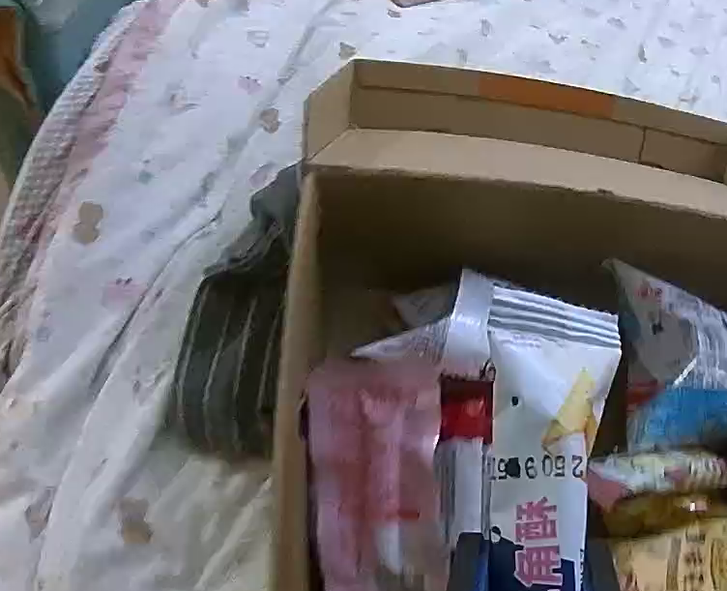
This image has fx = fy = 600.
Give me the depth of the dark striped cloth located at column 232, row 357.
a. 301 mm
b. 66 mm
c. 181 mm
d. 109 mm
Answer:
a
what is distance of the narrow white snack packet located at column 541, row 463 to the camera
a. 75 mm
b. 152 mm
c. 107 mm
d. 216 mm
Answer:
c
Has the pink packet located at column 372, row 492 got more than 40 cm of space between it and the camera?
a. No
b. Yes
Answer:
a
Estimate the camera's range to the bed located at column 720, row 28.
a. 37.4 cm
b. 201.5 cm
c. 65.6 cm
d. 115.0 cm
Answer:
c
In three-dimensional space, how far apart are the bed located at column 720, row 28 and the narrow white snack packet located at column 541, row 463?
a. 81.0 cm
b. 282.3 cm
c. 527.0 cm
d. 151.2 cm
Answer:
a
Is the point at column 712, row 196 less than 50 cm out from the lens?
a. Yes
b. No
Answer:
a
